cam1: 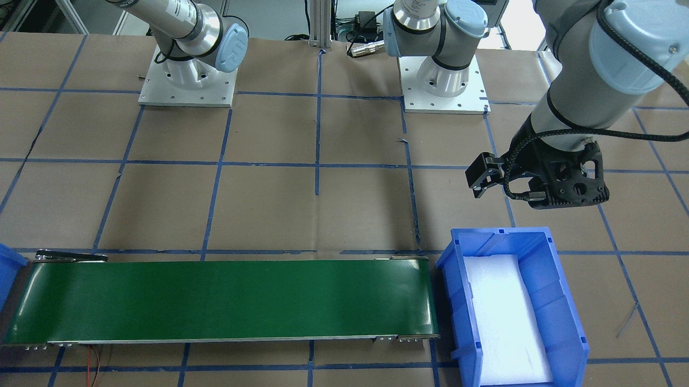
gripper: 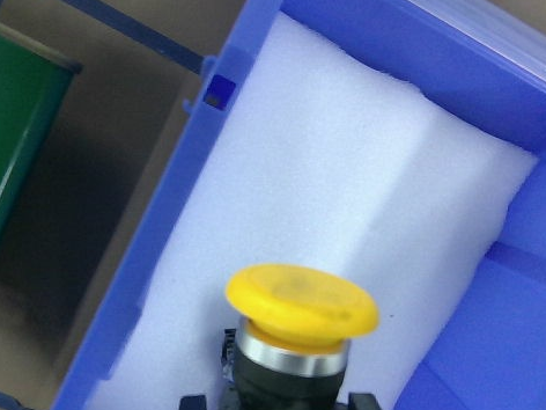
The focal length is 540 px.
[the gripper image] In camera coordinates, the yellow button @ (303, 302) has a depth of 14 cm.
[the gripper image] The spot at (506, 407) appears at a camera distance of 26 cm.
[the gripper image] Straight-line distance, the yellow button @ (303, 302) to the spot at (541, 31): 28 cm.
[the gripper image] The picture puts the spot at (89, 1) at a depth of 30 cm.
